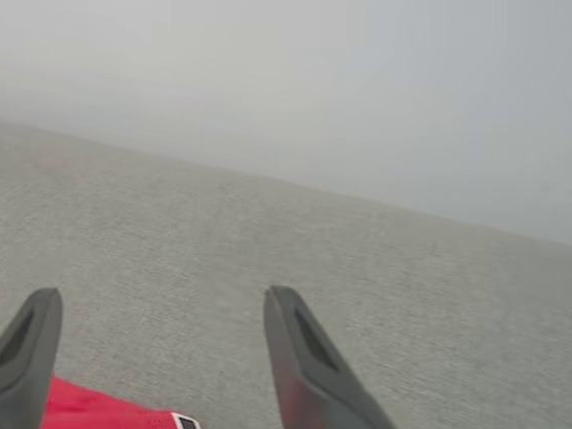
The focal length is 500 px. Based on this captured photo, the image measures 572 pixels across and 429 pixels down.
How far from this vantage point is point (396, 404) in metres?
0.286

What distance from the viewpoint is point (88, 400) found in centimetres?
24.2

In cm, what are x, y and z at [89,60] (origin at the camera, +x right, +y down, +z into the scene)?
(-23.3, -18.9, 57.8)

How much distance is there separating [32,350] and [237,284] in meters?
0.248

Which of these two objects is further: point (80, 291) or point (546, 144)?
point (546, 144)

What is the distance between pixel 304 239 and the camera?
1.266 feet

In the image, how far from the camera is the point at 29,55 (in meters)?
0.588

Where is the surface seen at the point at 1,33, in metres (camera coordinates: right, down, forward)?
(-0.353, -0.232, 0.575)

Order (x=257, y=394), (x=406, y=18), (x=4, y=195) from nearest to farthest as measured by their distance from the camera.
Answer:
(x=257, y=394) < (x=4, y=195) < (x=406, y=18)

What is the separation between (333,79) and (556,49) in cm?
18.6

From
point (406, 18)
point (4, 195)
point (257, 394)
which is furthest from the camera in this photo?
point (406, 18)

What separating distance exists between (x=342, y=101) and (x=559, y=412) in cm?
35.0

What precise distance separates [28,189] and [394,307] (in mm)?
290

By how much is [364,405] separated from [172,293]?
0.832 ft

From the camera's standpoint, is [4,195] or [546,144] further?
[546,144]

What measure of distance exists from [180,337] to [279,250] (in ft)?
0.344

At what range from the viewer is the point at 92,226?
359mm

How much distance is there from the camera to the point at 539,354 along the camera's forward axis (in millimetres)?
335

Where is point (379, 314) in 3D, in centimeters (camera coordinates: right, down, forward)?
(5.5, 6.2, 33.6)

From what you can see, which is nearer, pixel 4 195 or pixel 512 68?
pixel 4 195

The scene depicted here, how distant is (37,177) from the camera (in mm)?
400

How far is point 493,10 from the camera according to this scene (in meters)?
0.491

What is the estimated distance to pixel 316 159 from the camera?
0.609 meters
